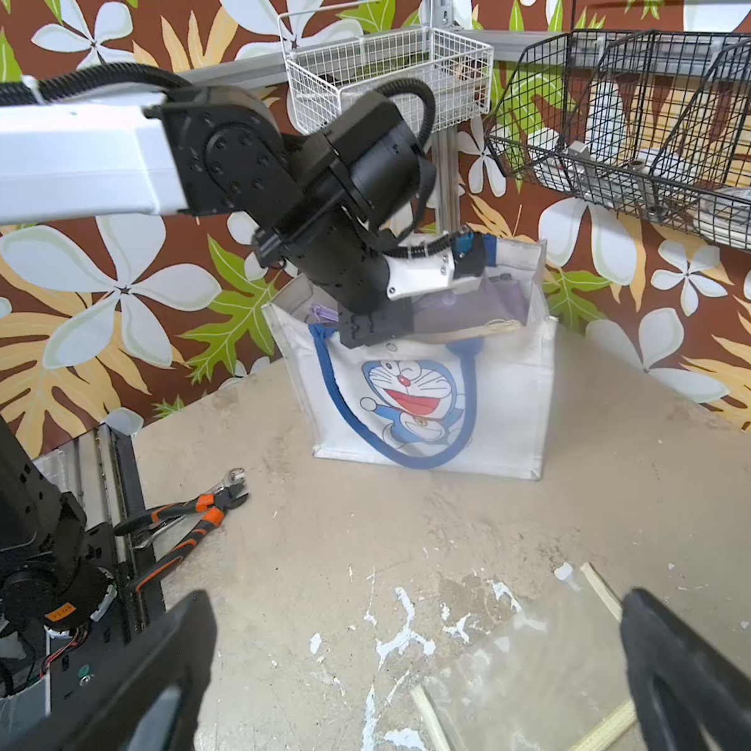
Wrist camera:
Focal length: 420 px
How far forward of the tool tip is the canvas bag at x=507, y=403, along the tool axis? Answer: 35.1 centimetres.
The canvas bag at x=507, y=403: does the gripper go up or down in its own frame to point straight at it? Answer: Down.
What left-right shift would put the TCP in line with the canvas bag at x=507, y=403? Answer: 10.1 centimetres right.
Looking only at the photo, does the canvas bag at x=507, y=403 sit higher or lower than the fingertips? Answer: Higher.
